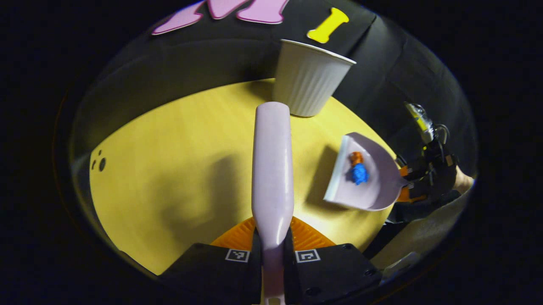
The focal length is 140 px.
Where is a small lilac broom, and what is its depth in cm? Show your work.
Location: (272, 165)
Edge pixels: (251, 203), (294, 203)
Apparent size = 294 - 251 = 43 px
True size ≈ 3.5 cm
Distance from the camera = focal length * true size / apparent size = 140 * 3.5 / 43 = 11.4 cm
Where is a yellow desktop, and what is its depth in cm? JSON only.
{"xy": [177, 169], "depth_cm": 22.8}
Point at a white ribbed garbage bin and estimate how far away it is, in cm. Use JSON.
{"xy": [308, 81], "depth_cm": 25.0}
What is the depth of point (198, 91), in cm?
37.1
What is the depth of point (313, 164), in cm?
28.7
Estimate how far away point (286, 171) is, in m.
0.11
